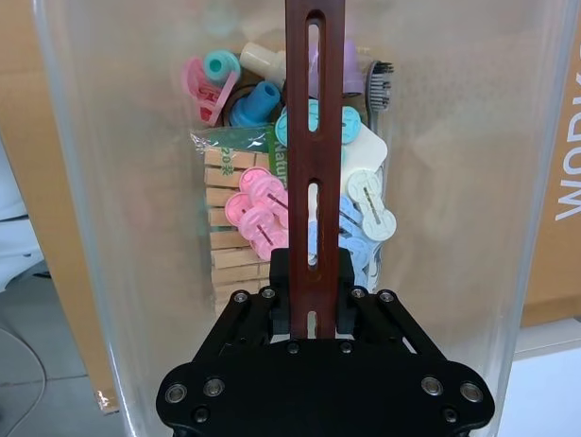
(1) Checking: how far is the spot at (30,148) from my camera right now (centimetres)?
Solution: Roughly 27.9 cm
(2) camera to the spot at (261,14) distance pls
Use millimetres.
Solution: Roughly 267 mm
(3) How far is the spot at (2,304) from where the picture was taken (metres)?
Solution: Roughly 0.818 m
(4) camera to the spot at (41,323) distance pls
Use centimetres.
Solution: Roughly 84.4 cm
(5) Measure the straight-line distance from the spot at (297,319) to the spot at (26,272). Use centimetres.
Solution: Roughly 63.3 cm
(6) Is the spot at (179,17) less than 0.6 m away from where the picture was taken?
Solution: Yes
